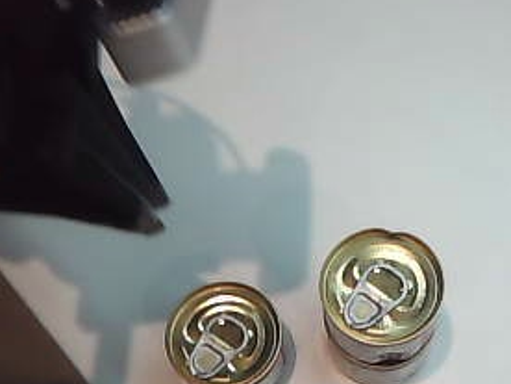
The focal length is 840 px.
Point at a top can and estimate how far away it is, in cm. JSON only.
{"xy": [380, 277], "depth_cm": 36.5}
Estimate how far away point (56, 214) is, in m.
0.326
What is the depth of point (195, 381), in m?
0.385
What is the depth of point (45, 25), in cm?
26.1
